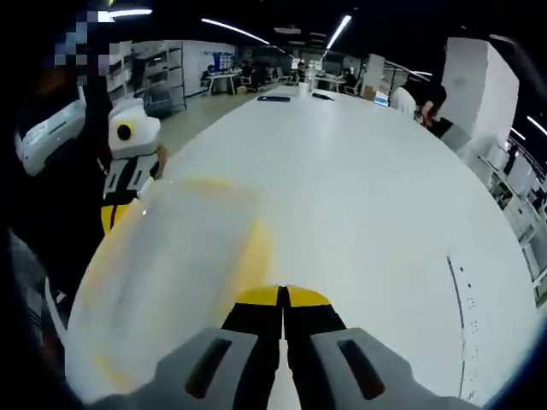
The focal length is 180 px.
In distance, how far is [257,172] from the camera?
1.061 ft

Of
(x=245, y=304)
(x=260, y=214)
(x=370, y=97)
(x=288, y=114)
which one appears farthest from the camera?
(x=370, y=97)

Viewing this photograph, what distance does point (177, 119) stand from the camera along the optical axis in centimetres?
303.3

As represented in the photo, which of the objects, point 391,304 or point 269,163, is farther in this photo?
point 269,163

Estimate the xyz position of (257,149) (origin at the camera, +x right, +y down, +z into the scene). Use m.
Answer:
(-0.058, -0.133, 0.391)

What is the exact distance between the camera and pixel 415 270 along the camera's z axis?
0.187 metres

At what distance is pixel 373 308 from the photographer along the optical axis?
0.514ft

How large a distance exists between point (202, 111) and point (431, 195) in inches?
167.37

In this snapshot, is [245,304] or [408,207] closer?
[245,304]

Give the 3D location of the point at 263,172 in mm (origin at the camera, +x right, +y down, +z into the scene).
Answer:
(-36, -64, 325)

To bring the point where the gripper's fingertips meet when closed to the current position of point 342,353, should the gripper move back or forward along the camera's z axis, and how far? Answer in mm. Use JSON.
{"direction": "back", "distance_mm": 82}

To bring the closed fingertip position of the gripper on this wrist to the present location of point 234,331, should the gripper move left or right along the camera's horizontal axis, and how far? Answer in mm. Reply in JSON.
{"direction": "left", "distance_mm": 30}

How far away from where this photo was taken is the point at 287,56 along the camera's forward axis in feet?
14.739

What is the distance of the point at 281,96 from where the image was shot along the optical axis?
911mm

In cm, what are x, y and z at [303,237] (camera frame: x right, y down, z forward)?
(2.6, 3.7, 22.7)

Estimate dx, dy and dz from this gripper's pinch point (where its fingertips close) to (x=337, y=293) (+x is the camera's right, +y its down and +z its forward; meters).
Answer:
(0.047, 0.037, 0.045)

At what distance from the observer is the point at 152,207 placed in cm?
24.6

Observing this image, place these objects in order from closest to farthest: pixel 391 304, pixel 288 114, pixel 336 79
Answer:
pixel 391 304 → pixel 288 114 → pixel 336 79

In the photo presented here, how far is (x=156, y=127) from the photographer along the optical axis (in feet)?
0.585

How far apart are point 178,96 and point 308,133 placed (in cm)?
460.2

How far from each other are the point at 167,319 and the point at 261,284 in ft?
0.381

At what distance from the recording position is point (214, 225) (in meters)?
0.231

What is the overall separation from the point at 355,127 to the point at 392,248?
1.692ft

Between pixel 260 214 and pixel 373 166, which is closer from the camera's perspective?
pixel 260 214

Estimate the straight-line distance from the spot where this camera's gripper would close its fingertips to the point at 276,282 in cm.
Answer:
6.2

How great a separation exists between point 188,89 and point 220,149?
5797mm

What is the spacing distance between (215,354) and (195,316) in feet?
0.446
